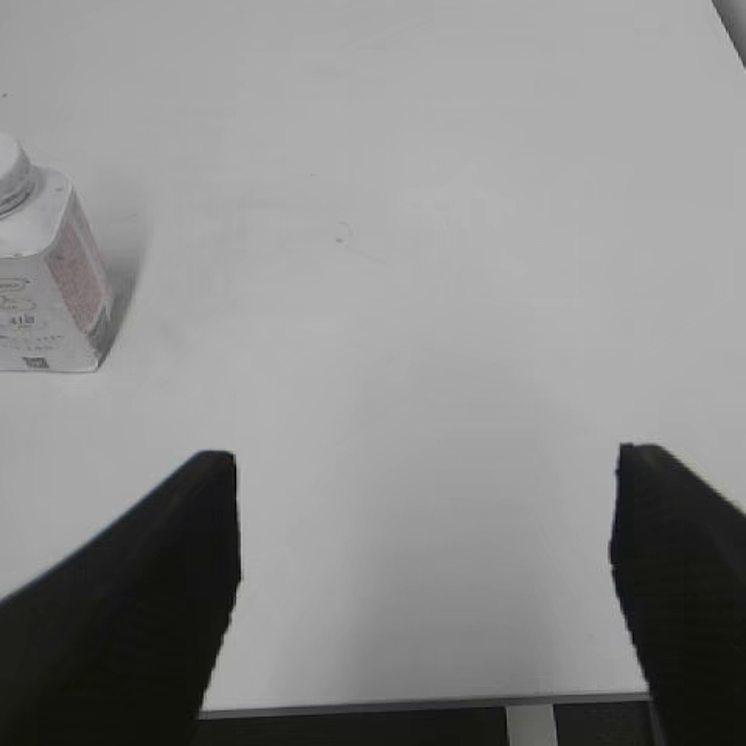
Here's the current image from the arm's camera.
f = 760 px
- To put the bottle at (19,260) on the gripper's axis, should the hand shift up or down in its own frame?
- down
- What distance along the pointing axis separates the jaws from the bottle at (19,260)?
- 22.4 centimeters
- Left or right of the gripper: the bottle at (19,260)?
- left
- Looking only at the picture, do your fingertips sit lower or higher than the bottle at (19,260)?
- lower
